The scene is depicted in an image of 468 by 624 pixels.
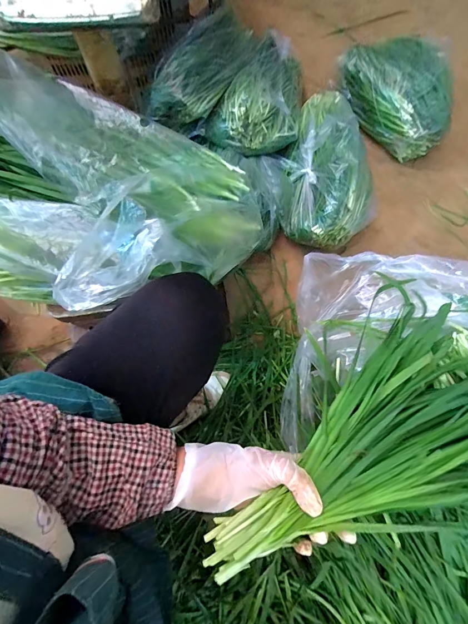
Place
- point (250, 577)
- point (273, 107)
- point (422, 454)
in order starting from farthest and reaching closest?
point (273, 107), point (250, 577), point (422, 454)

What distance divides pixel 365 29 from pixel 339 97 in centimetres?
61.3

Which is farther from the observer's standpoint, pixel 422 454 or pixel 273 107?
pixel 273 107

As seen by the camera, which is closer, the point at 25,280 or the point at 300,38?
the point at 25,280

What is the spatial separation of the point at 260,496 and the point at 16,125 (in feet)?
1.862

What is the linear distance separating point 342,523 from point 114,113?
2.150 ft

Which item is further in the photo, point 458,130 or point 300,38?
point 300,38

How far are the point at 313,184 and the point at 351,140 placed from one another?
0.408 feet

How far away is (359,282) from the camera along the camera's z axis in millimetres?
569

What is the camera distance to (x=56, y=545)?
0.809 feet

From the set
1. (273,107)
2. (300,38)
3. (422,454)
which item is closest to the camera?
(422,454)

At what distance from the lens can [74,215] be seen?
0.433 metres

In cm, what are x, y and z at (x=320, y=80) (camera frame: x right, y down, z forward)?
(31.8, -85.2, 113.9)

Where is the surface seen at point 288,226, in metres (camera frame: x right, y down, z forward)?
(0.145, -0.228, 0.821)

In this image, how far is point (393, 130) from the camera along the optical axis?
89.8cm

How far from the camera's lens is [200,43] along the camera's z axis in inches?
32.84

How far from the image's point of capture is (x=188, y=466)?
12.69 inches

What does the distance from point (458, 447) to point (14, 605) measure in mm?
411

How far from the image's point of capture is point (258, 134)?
84.0 centimetres

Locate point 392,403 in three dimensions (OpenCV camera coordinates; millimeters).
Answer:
(186, 107, 364)

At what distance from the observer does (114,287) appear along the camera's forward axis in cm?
35.6

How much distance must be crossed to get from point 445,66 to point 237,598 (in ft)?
4.247

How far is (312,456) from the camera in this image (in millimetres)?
331
